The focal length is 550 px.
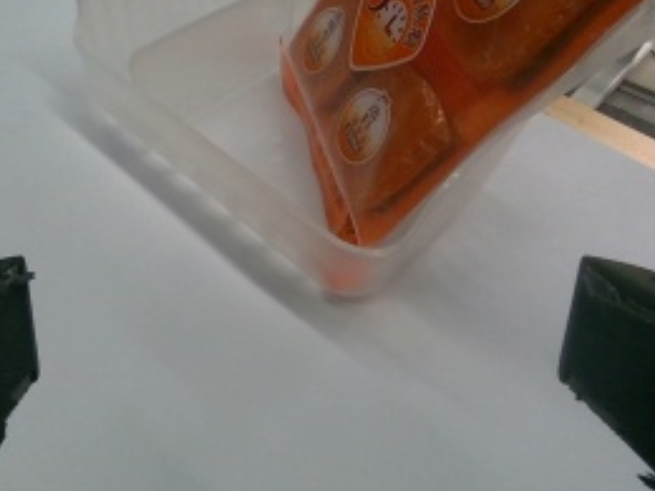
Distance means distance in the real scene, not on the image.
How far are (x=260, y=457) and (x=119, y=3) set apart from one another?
0.27 metres

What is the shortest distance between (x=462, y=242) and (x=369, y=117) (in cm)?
9.2

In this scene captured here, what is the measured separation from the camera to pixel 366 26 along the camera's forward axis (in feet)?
0.88

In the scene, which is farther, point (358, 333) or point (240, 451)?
point (358, 333)

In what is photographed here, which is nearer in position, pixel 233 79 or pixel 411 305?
pixel 411 305

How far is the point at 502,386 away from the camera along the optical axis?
0.846 feet

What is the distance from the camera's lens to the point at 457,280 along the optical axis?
28.9 cm

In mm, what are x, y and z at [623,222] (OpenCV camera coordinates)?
(163, -13, 331)

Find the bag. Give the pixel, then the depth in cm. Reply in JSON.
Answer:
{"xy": [419, 81], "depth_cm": 23.8}

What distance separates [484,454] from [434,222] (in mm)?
106

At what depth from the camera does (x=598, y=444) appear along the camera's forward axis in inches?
9.80

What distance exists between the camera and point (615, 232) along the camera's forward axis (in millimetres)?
326

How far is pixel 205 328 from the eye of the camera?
0.25 metres

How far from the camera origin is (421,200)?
0.797 feet

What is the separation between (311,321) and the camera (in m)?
0.26

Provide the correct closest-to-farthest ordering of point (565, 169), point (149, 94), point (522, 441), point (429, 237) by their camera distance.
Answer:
1. point (522, 441)
2. point (149, 94)
3. point (429, 237)
4. point (565, 169)

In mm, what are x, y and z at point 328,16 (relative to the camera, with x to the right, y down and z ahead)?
(0, -122, 294)

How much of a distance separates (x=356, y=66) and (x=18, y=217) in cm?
19.1
